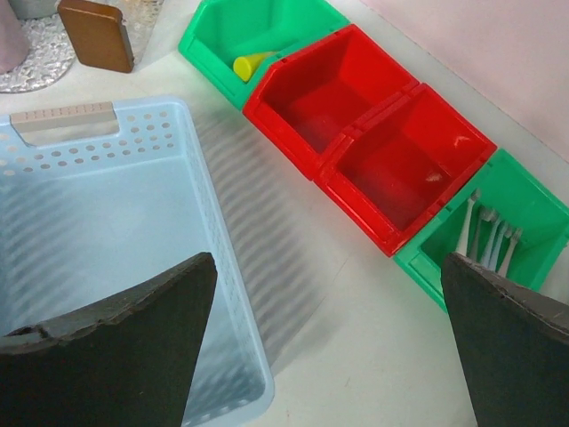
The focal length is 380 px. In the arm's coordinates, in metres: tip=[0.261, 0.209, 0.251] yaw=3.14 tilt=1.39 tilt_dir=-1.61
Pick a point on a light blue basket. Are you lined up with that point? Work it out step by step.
Light blue basket: pixel (80, 213)
Spot straight below the gripper: (280, 355)
Gap right in the picture ≈ -0.207 m
Gap up in the picture ≈ 0.125 m
Picture right, in the arm's axes = (cos(yaw), sin(yaw)) = (cos(3.14), sin(3.14)) = (-1.000, 0.002)
Picture up, in the arm's axes = (-sin(yaw), cos(yaw)) = (-0.002, -1.000)
Move = gap right * picture right + gap up * picture up = -0.207 * (-1.000, 0.002) + 0.125 * (-0.002, -1.000) = (0.207, -0.125) m
Target = tip + move = (0.261, 0.209) + (0.207, -0.125) = (0.468, 0.084) m
Length of the move = sqrt(0.207^2 + (-0.125)^2) = 0.242 m
Lined up (within 0.02 m)? 0.242 >= 0.02, so no
